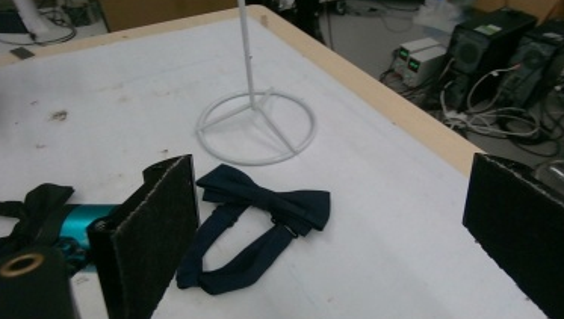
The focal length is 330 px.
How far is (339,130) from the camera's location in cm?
38.1

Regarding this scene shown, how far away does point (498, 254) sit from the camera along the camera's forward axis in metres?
0.083

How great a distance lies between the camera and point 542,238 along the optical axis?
0.225 feet

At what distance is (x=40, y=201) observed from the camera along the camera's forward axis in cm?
29.3

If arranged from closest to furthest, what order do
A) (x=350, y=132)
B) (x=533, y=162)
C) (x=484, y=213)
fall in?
(x=484, y=213)
(x=350, y=132)
(x=533, y=162)

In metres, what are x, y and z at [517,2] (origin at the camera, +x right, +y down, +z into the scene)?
(1.445, -0.964, 1.929)

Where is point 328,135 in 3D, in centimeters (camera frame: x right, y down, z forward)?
(5.4, -2.8, 37.5)

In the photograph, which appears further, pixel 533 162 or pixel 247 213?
pixel 533 162

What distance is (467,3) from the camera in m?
2.530

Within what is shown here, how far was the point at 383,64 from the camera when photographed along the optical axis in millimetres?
1910

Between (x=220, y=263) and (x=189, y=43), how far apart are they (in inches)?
16.22

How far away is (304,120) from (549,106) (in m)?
1.730

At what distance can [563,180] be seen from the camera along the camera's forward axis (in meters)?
1.179

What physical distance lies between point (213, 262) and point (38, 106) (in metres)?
0.332

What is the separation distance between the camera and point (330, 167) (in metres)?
0.339

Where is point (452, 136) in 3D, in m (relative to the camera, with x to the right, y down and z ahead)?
(0.214, -0.028, 0.401)

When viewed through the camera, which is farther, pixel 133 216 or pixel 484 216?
pixel 484 216

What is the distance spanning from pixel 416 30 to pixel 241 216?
237.0cm

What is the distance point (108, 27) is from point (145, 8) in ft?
1.039

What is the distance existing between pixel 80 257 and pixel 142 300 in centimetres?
1.5

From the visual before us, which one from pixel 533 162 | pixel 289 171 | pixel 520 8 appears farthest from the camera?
pixel 520 8

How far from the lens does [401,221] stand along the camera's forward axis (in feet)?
0.944
